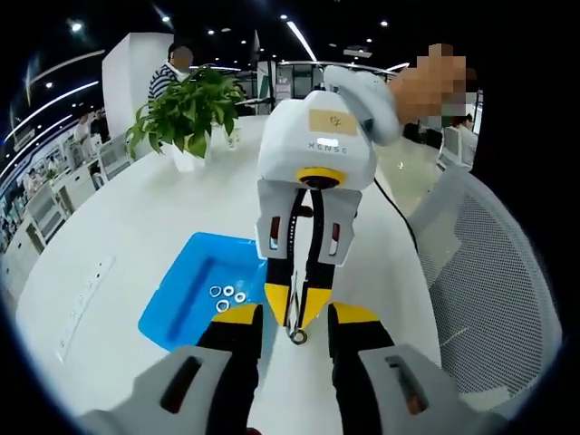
[request] Figure out the depth difference between the surface at column 227, row 242 and the closer surface at column 285, row 323
[reply] Around 9.5 cm
[request] Is the distance from the camera to the surface at column 434, row 275 smaller than the distance from the camera to the surface at column 341, row 137? (Y/N)
[reply] N
[request] Looking at this photo, what's the depth of the surface at column 269, row 330?
[reply] Around 19.7 cm
[request] the depth at the surface at column 149, row 157?
[reply] Around 78.7 cm
[request] Tell me the distance from the viewpoint to the surface at column 371, row 301.
[reply] Around 22.4 cm
[request] How far does the surface at column 149, row 157 sit from the surface at column 227, row 242?
[reply] Around 95.8 cm
